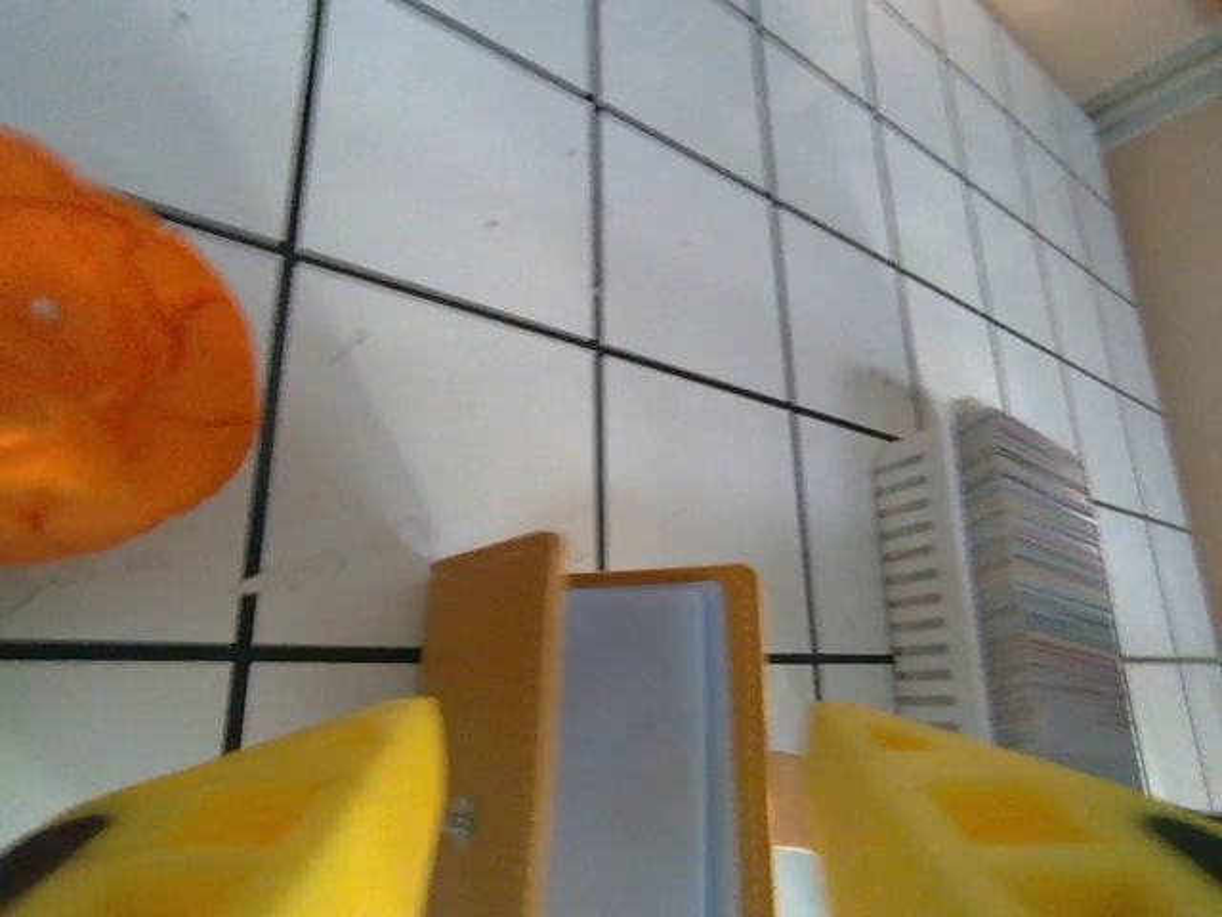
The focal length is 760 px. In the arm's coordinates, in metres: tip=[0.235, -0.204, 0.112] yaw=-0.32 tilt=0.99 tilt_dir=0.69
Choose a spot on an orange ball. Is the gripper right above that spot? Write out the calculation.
Orange ball: at (96, 423)
Spot straight below the gripper: (326, 728)
Gap right in the picture ≈ -0.058 m
Gap up in the picture ≈ 0.043 m
Picture right, in the arm's axes = (cos(yaw), sin(yaw)) = (cos(-0.32), sin(-0.32)) = (0.949, -0.315)
Picture up, in the arm's axes = (-sin(yaw), cos(yaw)) = (0.315, 0.949)
Move = gap right * picture right + gap up * picture up = -0.058 * (0.949, -0.315) + 0.043 * (0.315, 0.949) = (-0.041, 0.059) m
Target = tip + move = (0.235, -0.204) + (-0.041, 0.059) = (0.194, -0.145) m
Length of the move = sqrt((-0.041)^2 + 0.059^2) = 0.072 m
Lined up (within 0.02 m)? 0.072 >= 0.02, so no
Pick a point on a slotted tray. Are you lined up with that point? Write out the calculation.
Slotted tray: at (917, 575)
Spot straight below the gripper: (326, 728)
Gap right in the picture ≈ 0.226 m
Gap up in the picture ≈ 0.058 m
Picture right, in the arm's axes = (cos(yaw), sin(yaw)) = (cos(-0.32), sin(-0.32)) = (0.949, -0.315)
Picture up, in the arm's axes = (-sin(yaw), cos(yaw)) = (0.315, 0.949)
Move = gap right * picture right + gap up * picture up = 0.226 * (0.949, -0.315) + 0.058 * (0.315, 0.949) = (0.233, -0.016) m
Target = tip + move = (0.235, -0.204) + (0.233, -0.016) = (0.468, -0.220) m
Length of the move = sqrt(0.233^2 + (-0.016)^2) = 0.234 m
Lined up (within 0.02 m)? 0.234 >= 0.02, so no
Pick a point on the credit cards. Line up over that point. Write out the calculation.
Credit cards: at (1041, 595)
Spot straight below the gripper: (326, 728)
Gap right in the picture ≈ 0.243 m
Gap up in the picture ≈ 0.047 m
Picture right, in the arm's axes = (cos(yaw), sin(yaw)) = (cos(-0.32), sin(-0.32)) = (0.949, -0.315)
Picture up, in the arm's axes = (-sin(yaw), cos(yaw)) = (0.315, 0.949)
Move = gap right * picture right + gap up * picture up = 0.243 * (0.949, -0.315) + 0.047 * (0.315, 0.949) = (0.245, -0.032) m
Target = tip + move = (0.235, -0.204) + (0.245, -0.032) = (0.480, -0.236) m
Length of the move = sqrt(0.245^2 + (-0.032)^2) = 0.247 m
Already lined up (within 0.02 m)? 0.247 >= 0.02, so no
